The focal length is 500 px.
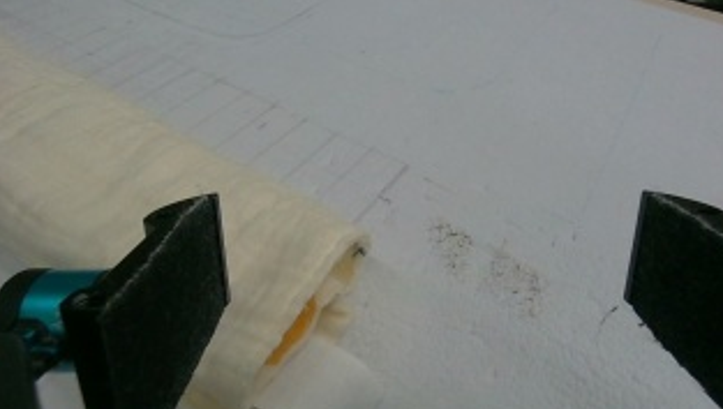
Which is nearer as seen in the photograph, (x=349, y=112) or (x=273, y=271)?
(x=273, y=271)

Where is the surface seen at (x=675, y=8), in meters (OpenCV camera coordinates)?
(0.232, -0.145, 0.360)

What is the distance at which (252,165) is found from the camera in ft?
0.733

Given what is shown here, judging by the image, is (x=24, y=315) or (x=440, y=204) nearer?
(x=24, y=315)

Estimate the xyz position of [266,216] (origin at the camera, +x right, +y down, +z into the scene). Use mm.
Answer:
(-30, 4, 162)

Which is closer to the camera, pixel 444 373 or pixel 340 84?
pixel 444 373

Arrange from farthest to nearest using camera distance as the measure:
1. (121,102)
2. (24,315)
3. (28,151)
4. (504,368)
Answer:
(121,102), (28,151), (504,368), (24,315)

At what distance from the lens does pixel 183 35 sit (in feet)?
0.987

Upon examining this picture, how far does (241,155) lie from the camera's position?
228mm

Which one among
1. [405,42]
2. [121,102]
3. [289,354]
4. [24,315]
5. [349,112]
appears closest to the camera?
[24,315]

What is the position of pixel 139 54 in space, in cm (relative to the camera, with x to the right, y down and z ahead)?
(-12.5, -8.5, 28.6)

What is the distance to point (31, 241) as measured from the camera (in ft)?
0.538

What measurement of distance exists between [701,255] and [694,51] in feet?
0.986

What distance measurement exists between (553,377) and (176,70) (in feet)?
0.779

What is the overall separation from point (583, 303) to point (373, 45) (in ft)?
0.637

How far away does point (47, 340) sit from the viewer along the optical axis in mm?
68

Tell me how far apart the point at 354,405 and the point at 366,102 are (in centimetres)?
15.7

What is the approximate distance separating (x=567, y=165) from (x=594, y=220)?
34 mm

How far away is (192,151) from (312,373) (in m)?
0.091

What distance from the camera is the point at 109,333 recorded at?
6.3 centimetres

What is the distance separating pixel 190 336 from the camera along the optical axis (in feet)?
0.279

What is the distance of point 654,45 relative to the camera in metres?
0.314

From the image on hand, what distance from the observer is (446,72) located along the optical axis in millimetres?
282
